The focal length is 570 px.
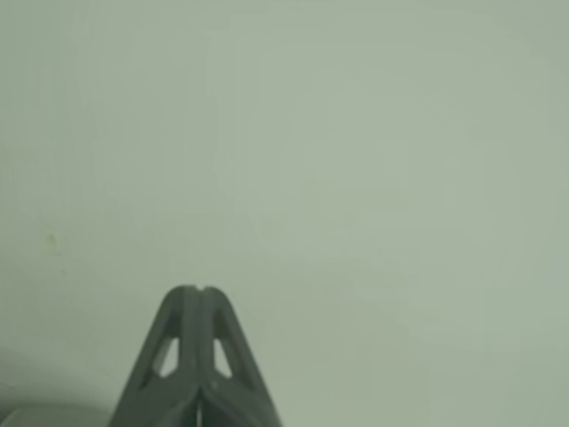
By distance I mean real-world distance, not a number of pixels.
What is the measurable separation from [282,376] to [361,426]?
14.1 cm

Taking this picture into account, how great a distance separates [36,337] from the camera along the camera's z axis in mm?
713

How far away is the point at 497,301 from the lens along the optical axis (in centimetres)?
69.2

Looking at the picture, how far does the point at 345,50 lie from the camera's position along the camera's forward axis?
0.582 meters

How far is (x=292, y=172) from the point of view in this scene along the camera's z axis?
632mm

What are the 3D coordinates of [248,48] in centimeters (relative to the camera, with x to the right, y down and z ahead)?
(-3.7, -16.3, 57.8)

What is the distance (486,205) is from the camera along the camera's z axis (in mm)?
643

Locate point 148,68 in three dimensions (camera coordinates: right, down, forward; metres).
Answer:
(-0.139, -0.148, 0.580)

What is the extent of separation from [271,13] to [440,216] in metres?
0.281

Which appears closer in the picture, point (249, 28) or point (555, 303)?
point (249, 28)

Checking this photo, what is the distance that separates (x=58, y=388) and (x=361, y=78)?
57.5 centimetres

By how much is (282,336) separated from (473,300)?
229mm

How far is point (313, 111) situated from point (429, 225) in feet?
0.599

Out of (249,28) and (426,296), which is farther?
(426,296)

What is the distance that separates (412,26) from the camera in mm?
572

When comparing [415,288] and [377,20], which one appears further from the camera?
[415,288]

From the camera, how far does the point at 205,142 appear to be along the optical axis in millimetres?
614

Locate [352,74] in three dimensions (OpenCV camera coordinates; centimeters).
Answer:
(6.5, -13.6, 59.2)

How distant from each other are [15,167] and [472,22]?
49.3 centimetres

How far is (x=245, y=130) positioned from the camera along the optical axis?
61.1 cm

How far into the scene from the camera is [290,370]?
0.743 metres
